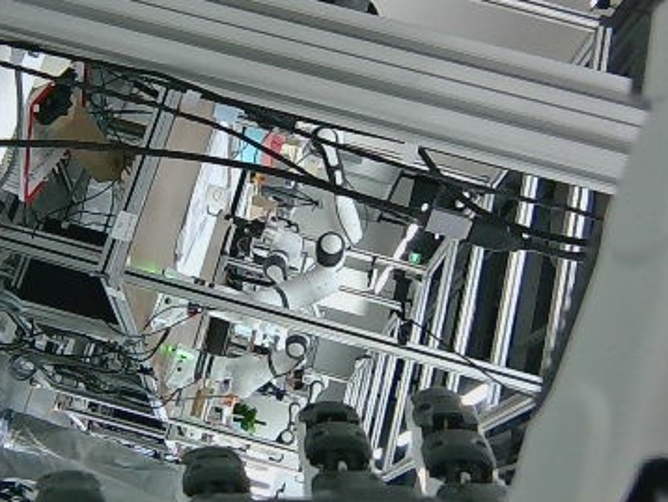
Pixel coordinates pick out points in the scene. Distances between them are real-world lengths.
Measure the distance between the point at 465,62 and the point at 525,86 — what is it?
36 mm

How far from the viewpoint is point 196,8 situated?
485 mm

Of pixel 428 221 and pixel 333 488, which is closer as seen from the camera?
pixel 333 488

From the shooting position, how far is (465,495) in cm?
20.5

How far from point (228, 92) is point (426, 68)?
111 mm

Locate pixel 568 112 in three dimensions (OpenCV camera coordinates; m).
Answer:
(0.128, -0.076, 0.490)

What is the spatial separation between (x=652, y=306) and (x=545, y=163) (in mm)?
391

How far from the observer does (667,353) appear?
111mm

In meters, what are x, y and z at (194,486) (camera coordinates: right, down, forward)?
(-0.040, 0.067, 0.245)

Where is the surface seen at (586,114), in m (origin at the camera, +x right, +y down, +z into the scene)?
(0.138, -0.075, 0.491)

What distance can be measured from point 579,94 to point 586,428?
1.332ft

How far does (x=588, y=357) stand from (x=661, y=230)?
19 mm

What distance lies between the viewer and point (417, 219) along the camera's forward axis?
1.690 ft

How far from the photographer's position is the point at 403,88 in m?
0.49

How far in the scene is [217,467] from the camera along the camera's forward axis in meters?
0.25

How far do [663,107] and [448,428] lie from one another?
182mm

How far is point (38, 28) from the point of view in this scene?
477mm

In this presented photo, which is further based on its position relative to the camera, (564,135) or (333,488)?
(564,135)

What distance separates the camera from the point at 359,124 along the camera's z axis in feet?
1.63

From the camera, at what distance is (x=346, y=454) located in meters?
0.23
